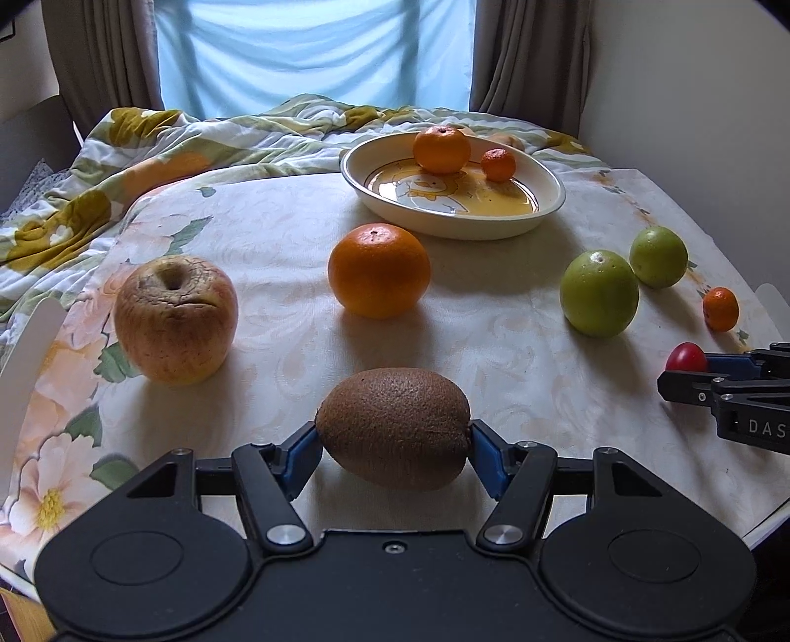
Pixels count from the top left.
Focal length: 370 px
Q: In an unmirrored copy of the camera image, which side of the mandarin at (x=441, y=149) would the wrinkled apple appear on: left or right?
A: left
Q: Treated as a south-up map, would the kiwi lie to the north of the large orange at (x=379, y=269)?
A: yes
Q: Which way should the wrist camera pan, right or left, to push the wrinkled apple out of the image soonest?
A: right
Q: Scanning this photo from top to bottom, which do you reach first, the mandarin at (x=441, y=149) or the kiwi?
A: the mandarin
